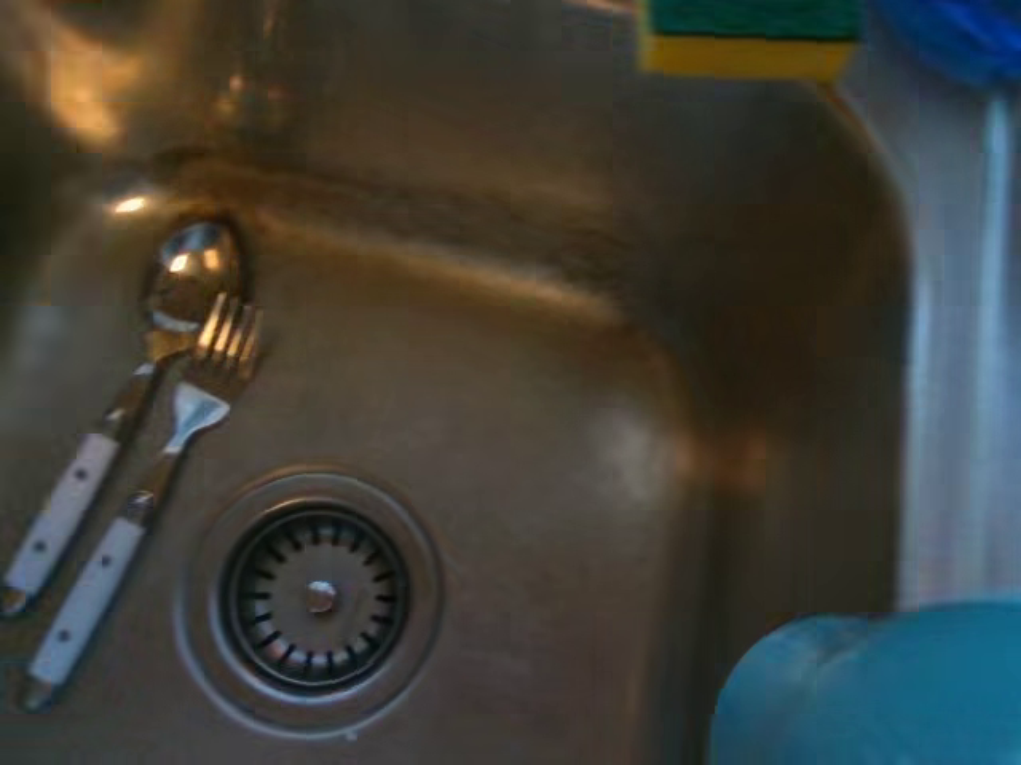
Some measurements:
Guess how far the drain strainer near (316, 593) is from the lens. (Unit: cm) approximately 44 cm
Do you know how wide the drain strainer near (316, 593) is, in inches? approximately 3 in
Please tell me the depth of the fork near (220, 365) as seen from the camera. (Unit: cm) approximately 46 cm
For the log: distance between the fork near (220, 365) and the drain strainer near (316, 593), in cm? approximately 12 cm
